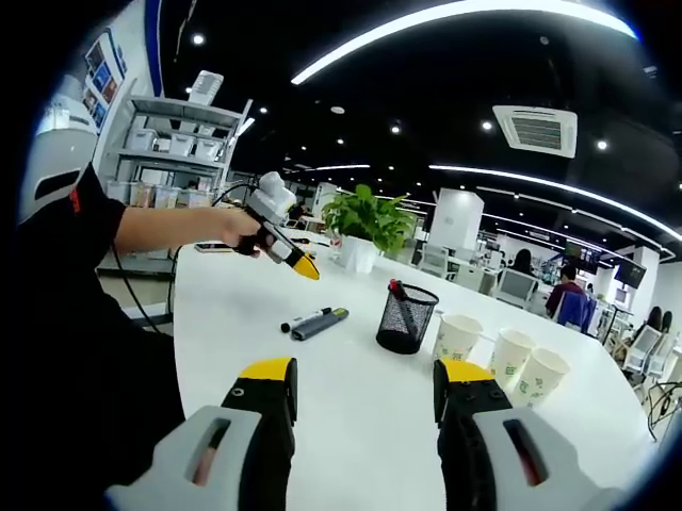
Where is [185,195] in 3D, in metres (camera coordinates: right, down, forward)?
(-1.823, -0.682, 1.795)

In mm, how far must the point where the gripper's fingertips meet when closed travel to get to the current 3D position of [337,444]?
113

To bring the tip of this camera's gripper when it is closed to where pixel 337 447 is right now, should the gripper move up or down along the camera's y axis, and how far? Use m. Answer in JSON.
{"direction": "down", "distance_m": 0.108}

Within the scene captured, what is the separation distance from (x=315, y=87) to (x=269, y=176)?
3.26 metres

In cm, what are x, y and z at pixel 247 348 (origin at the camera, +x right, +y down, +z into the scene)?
(-14.4, 11.7, 25.2)

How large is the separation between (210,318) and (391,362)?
0.28 metres

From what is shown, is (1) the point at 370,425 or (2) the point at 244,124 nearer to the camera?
(1) the point at 370,425

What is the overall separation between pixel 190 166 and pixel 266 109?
2.22 meters

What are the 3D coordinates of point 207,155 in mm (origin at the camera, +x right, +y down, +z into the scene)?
(-1586, -1093, 1787)

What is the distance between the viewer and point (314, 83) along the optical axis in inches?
95.53

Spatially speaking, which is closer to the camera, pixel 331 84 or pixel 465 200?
pixel 331 84

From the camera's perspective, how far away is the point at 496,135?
244.8 centimetres

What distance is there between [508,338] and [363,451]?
0.26 m

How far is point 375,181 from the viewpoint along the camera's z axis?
5.15 meters

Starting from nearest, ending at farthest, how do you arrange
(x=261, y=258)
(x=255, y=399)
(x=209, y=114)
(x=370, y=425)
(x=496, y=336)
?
1. (x=255, y=399)
2. (x=370, y=425)
3. (x=496, y=336)
4. (x=261, y=258)
5. (x=209, y=114)

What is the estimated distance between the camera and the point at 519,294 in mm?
2100

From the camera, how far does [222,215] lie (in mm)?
326

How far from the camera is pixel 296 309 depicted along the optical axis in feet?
1.36

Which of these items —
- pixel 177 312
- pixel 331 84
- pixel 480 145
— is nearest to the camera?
pixel 177 312

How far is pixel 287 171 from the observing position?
5104 mm

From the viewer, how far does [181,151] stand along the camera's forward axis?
154.8 centimetres

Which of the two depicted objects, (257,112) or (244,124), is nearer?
(257,112)

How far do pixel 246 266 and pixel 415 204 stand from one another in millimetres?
5074

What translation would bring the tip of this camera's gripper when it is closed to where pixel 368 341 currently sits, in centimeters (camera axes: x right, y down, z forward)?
(0.6, 8.2, 23.2)

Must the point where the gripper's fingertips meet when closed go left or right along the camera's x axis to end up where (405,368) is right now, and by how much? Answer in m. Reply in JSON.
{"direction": "right", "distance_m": 0.058}

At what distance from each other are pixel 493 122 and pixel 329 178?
400.9cm

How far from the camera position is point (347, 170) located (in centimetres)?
510.4
